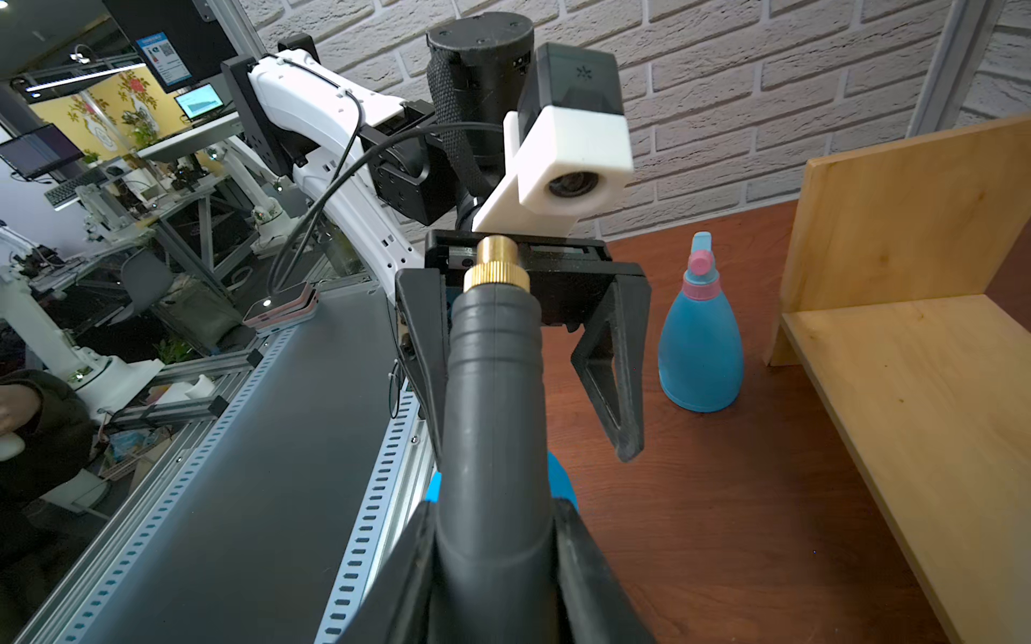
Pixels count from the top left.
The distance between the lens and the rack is 284 mm.
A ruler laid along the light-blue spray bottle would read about 188 mm.
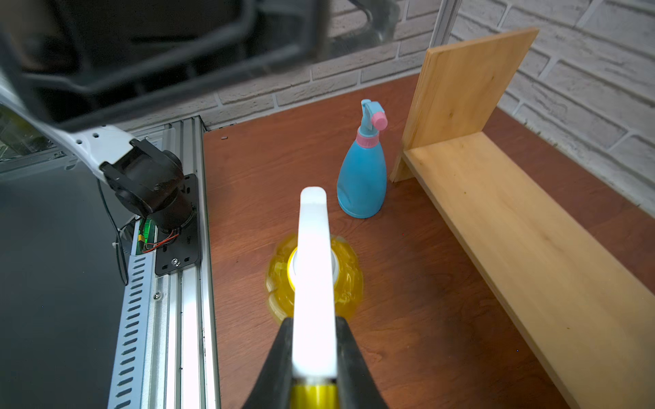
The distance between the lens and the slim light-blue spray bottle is 344 mm.
